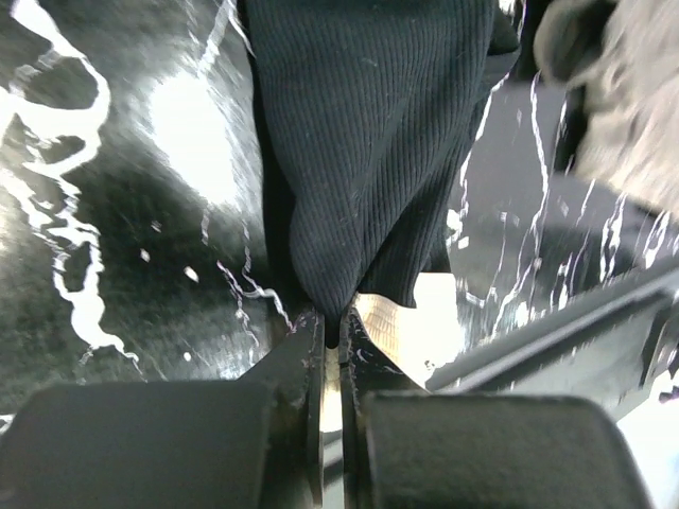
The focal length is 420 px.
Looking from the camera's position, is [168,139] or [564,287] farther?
[564,287]

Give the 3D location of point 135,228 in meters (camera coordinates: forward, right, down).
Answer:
(0.118, -0.059, -0.009)

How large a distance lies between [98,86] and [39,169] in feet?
0.083

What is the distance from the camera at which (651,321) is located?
338mm

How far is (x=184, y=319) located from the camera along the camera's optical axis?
0.441 ft

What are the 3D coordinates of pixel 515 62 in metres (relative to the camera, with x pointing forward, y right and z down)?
(0.161, 0.068, -0.077)

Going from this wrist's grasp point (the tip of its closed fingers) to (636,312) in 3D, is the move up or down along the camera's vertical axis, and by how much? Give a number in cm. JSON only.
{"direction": "down", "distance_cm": 2.3}

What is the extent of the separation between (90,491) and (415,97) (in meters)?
0.135

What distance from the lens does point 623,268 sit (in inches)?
11.25

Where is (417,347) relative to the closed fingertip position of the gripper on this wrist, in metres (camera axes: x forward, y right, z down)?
(0.009, 0.031, 0.015)

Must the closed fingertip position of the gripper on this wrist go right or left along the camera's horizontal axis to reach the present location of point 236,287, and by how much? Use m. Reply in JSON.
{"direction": "left", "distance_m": 0.034}

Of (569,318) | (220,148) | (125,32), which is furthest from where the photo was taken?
(569,318)

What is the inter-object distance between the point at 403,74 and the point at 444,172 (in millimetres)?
39

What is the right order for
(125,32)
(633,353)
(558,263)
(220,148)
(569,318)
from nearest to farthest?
(125,32), (220,148), (558,263), (569,318), (633,353)

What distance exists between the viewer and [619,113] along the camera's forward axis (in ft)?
0.654

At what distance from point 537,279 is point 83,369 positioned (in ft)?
0.723

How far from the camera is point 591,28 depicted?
17.5cm

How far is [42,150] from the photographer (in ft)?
0.331

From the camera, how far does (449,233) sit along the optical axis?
0.184 m

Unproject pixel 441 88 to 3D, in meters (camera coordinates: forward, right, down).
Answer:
(0.138, 0.034, -0.057)

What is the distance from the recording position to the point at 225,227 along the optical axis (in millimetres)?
131

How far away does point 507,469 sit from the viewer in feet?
0.101

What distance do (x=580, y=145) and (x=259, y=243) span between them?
170mm

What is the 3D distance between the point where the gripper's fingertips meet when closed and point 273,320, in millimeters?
23

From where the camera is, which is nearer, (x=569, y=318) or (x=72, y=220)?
(x=72, y=220)

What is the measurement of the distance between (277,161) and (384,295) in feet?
0.201

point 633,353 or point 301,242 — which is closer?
point 301,242
